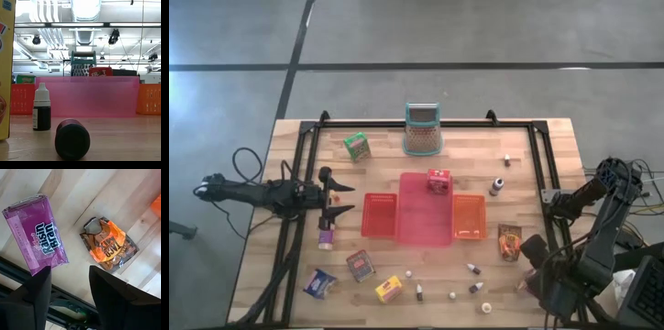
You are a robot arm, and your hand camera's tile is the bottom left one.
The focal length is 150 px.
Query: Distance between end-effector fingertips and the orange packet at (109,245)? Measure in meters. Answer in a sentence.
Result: The straight-line distance between the gripper tips and the orange packet at (109,245) is 0.190 m.
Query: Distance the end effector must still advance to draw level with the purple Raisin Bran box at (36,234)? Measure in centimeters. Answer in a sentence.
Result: Ignoring sideways offset, the purple Raisin Bran box at (36,234) is ahead of the fingertips along the tool axis by 3.2 cm.
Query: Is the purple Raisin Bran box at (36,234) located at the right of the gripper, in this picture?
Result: No
